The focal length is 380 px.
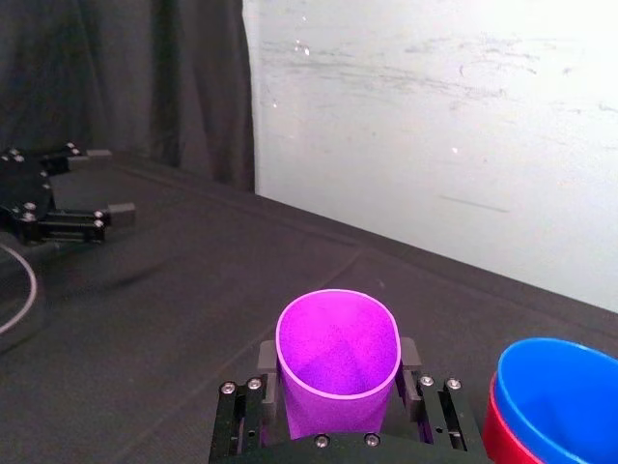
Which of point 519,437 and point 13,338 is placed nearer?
point 519,437

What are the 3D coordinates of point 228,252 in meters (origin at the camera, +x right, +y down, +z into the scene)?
(-0.092, 0.016, 0.416)

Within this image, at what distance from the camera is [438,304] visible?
1.138ft

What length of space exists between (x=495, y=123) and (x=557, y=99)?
8.6 cm

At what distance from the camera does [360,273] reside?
388 mm

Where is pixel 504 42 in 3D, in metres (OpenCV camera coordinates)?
(0.282, -0.289, 0.555)

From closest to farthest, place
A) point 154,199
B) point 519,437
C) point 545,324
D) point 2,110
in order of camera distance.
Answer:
point 519,437, point 545,324, point 154,199, point 2,110

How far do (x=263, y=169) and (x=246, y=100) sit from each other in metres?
0.17

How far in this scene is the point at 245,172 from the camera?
88.8cm

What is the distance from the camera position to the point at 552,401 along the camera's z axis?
7.27 inches

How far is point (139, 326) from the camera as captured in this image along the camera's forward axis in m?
0.31

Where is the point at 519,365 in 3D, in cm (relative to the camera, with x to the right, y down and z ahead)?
(9.7, 6.0, 17.7)

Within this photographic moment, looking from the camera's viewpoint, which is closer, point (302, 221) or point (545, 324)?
point (545, 324)

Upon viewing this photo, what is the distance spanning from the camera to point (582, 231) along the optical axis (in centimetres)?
58.4

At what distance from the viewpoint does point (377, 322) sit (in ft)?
0.60

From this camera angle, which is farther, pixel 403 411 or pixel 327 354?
pixel 403 411

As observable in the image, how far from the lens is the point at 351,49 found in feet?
2.27

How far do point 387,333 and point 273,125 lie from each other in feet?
2.47

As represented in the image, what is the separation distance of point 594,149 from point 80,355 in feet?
2.18

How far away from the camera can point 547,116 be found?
0.56 metres

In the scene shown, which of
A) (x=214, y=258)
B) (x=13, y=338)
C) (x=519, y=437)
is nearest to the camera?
(x=519, y=437)

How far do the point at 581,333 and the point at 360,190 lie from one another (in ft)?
1.72

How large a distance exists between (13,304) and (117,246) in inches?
4.45
